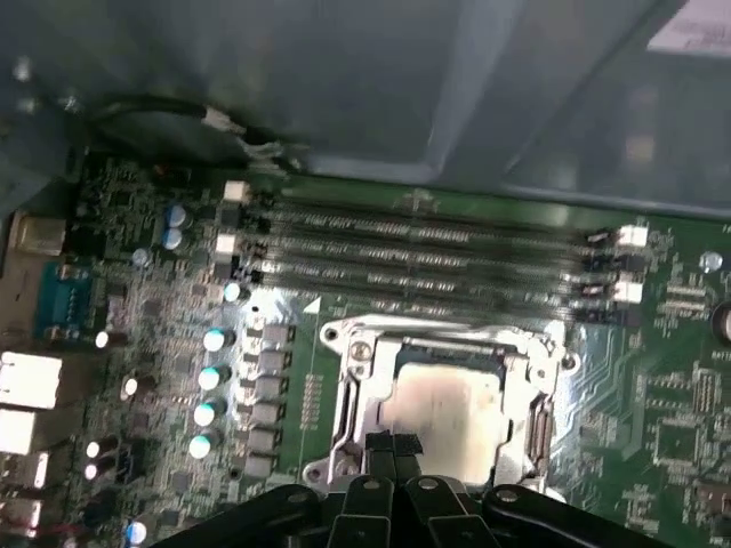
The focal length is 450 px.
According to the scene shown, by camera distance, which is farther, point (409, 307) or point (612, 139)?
point (409, 307)

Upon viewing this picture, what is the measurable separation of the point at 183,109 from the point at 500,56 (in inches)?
3.70

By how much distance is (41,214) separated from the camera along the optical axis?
0.168m

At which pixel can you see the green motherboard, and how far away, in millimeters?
(663, 400), 177 millimeters

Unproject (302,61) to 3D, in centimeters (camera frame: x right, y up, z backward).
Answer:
(-1.5, 5.1, -10.5)

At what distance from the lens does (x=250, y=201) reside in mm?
174

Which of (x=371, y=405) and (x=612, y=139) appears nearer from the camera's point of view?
(x=612, y=139)

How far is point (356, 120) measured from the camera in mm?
137

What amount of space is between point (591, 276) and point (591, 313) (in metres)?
0.014

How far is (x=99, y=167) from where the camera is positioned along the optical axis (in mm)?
191

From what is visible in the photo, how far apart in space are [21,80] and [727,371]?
0.260 meters

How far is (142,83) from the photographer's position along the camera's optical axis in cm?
12.7

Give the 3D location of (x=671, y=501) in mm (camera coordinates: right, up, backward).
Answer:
(120, -87, -175)

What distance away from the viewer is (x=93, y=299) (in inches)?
7.35

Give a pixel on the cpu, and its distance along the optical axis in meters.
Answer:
(451, 412), 0.172 meters

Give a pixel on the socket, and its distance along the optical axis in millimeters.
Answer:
(344, 378), 178 millimeters

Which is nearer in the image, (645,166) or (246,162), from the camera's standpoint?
(645,166)

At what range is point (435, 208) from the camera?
0.601 ft

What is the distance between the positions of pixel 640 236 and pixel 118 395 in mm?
212

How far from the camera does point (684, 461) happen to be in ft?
0.576
